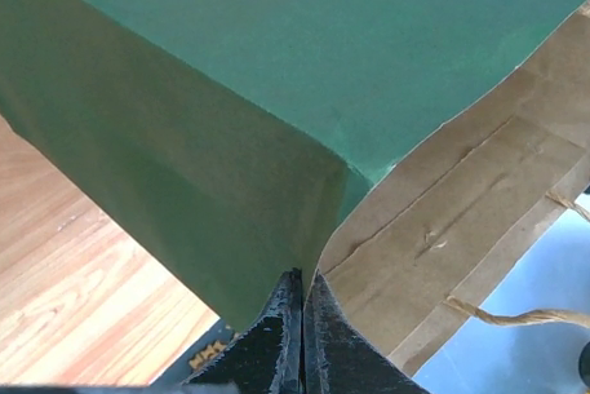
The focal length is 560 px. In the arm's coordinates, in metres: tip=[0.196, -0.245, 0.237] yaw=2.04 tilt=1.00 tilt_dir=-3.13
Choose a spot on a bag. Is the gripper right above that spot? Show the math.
Bag: pixel (223, 49)
Where the gripper would land: (242, 268)
Offset right in the picture ≈ -0.028 m
Offset up in the picture ≈ 0.055 m
Picture right, in the arm's axes = (cos(yaw), sin(yaw)) = (cos(2.04), sin(2.04)) = (-0.452, 0.892)
Picture up, in the arm's axes = (-sin(yaw), cos(yaw)) = (-0.892, -0.452)
Move = offset right · picture right + offset up · picture up = -0.028 · (-0.452, 0.892) + 0.055 · (-0.892, -0.452) = (-0.036, -0.050) m
Target = tip + move = (0.196, -0.245) + (-0.036, -0.050) = (0.160, -0.295) m
Distance to move = √((-0.036)² + (-0.050)²) = 0.062 m
Lined up (within 0.02 m)? 0.062 ≥ 0.02, so no
